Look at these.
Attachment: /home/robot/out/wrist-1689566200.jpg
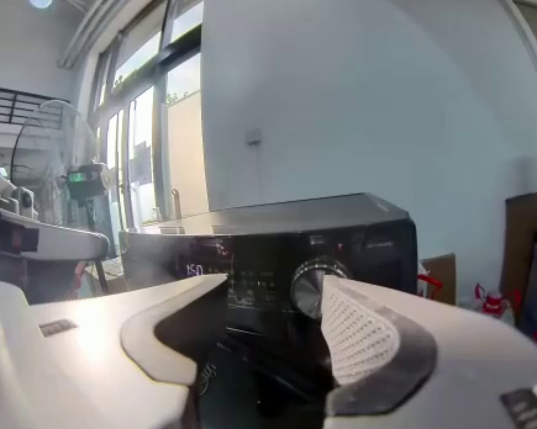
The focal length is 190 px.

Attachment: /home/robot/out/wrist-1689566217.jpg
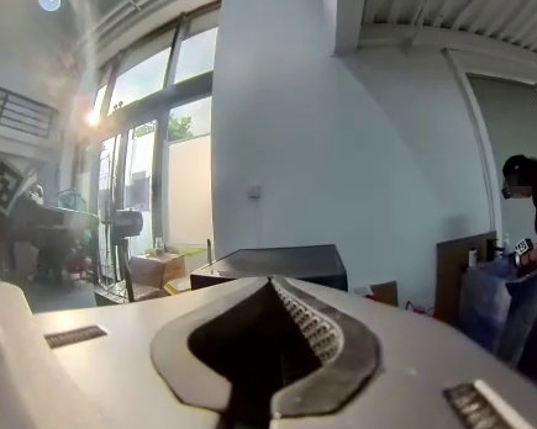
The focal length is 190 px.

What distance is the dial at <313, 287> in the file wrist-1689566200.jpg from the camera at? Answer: 0.187 m.
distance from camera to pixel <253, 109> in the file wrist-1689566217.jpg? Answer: 1.421 m.
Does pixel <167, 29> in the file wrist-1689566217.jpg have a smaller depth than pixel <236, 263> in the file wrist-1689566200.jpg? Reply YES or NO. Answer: NO.
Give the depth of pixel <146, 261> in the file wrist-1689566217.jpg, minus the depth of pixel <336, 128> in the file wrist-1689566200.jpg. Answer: 0.717 m.
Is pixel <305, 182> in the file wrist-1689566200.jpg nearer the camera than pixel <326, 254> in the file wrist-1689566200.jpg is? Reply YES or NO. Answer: NO.
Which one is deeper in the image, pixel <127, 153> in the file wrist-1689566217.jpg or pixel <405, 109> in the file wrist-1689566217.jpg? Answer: Pixel <127, 153> in the file wrist-1689566217.jpg.
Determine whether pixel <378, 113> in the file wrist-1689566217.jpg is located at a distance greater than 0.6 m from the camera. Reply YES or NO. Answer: YES.
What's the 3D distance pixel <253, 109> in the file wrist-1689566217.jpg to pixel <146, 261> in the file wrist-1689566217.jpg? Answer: 1.674 m.
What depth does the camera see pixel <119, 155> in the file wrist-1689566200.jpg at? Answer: 2.158 m.
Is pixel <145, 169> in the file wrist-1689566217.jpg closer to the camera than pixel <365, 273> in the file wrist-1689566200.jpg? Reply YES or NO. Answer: NO.
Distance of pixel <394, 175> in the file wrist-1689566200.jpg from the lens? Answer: 0.781 m.
